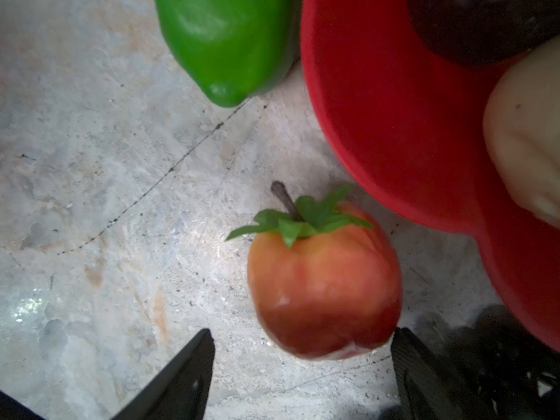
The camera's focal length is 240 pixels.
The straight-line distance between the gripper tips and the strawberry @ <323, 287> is 3.2cm.
